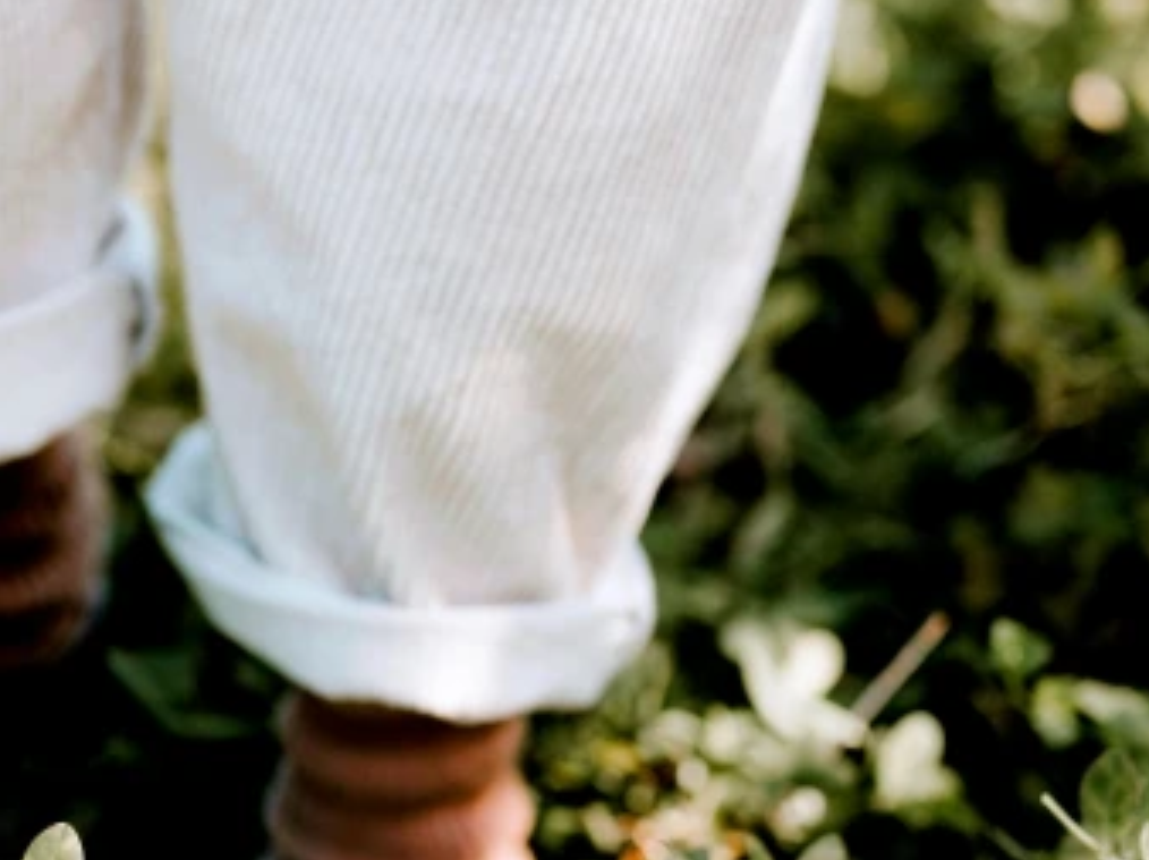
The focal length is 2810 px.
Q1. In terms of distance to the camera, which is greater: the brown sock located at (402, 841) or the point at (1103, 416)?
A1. the point at (1103, 416)

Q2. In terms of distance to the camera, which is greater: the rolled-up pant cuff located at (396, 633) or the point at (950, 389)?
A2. the point at (950, 389)

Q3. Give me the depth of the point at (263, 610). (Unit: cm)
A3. 75.5 cm

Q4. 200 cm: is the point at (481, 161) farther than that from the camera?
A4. no

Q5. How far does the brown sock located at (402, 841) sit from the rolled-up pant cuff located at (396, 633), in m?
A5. 0.072 m

